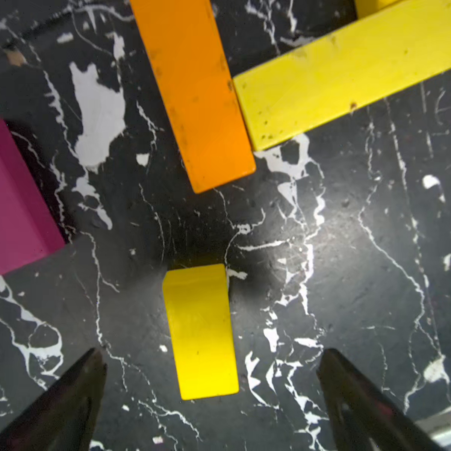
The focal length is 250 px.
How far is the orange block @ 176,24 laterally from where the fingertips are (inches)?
0.6 inches to the left

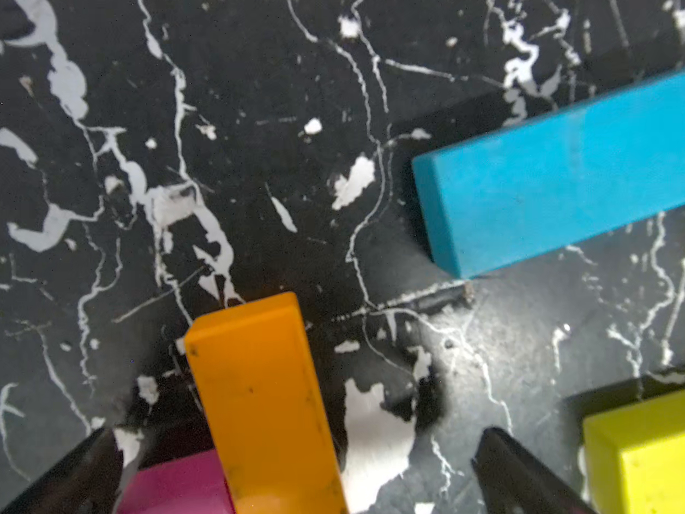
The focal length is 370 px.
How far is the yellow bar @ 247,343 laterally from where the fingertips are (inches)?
0.5 inches to the left

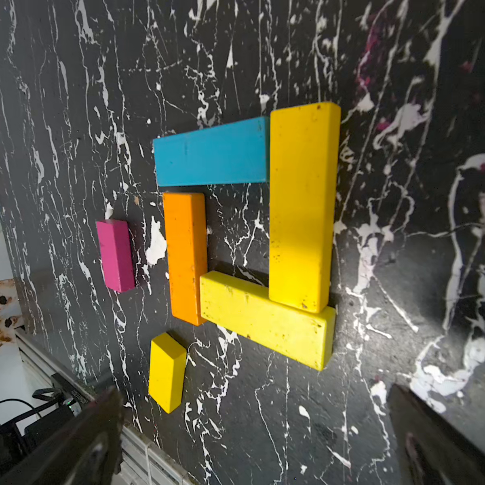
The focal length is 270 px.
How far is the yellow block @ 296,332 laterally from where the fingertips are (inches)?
0.7 inches to the right

